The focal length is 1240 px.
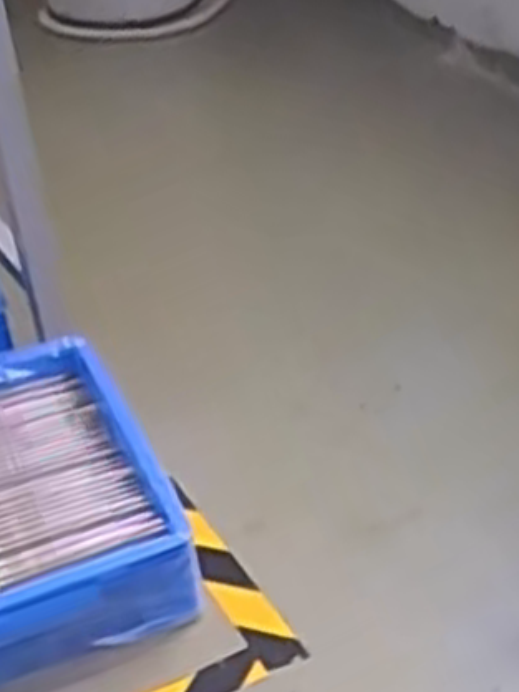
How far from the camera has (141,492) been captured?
4.241 feet

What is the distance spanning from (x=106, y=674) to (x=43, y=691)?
0.061 meters

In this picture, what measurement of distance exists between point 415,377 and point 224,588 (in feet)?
2.127

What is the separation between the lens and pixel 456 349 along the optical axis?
185.2 centimetres

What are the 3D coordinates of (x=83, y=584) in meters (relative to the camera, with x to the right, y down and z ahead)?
(-0.168, 0.229, 1.192)

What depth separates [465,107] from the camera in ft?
7.180

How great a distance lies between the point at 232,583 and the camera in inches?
51.90

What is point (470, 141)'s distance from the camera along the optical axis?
2137 mm

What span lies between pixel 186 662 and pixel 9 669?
0.169 m

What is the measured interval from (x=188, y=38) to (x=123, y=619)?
71.97 inches

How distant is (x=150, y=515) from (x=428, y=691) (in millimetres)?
335

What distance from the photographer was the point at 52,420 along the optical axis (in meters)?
1.477

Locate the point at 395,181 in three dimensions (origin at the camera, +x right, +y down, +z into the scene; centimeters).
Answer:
(23.8, -28.5, 217.9)

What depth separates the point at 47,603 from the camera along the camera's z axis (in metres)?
1.187

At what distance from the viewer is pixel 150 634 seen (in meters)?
1.230

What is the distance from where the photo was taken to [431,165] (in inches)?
85.33

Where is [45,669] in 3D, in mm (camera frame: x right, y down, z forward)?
(-208, 314, 1207)
